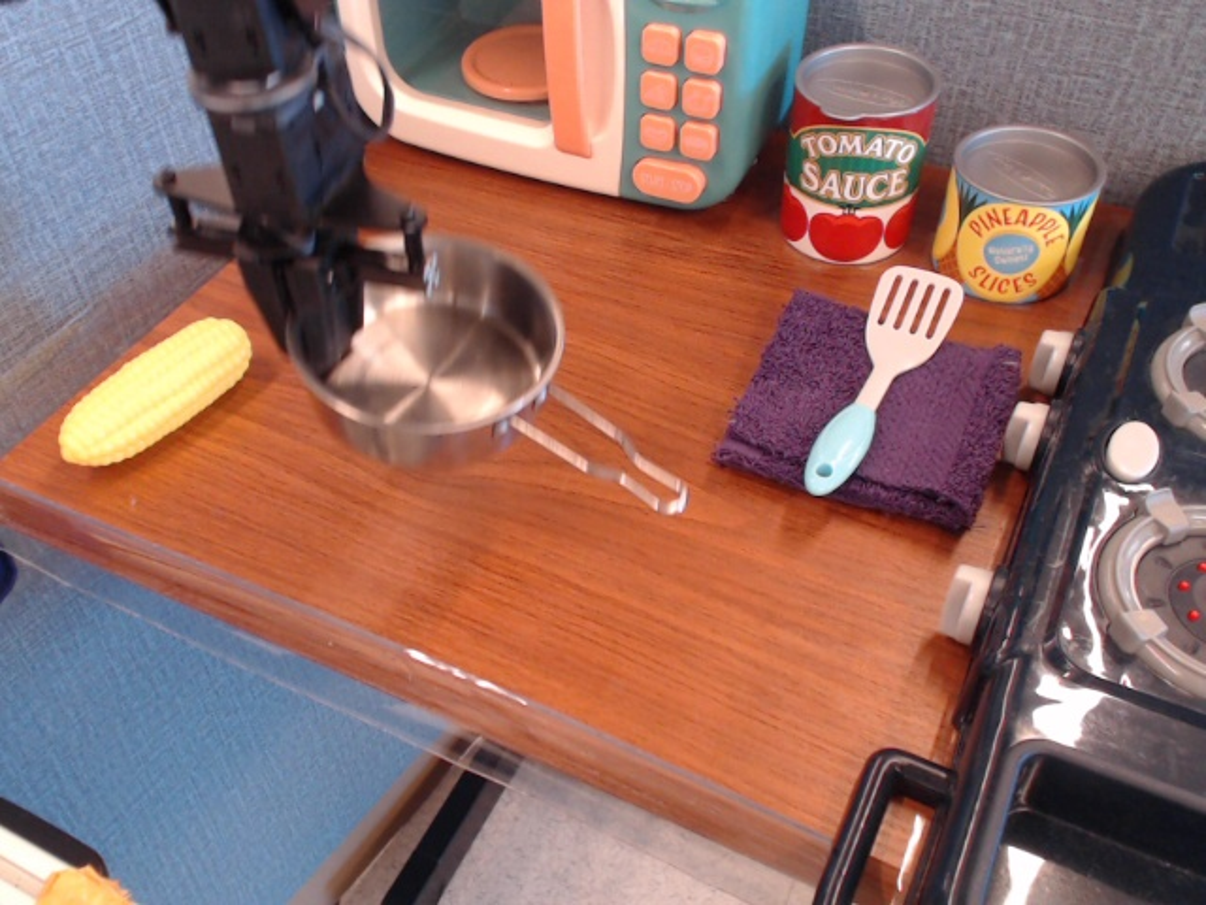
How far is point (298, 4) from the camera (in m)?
0.34
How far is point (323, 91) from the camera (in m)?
0.37
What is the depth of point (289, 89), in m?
0.35
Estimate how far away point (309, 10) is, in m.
0.34
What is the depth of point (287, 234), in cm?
40.3
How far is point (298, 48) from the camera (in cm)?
35.7
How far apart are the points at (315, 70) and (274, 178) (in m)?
0.04
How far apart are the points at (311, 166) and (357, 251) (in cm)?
3.3
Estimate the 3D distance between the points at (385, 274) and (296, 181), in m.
0.04
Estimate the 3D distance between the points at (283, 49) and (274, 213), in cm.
5.7
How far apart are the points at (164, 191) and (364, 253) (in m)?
0.07
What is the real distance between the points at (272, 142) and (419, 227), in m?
0.05
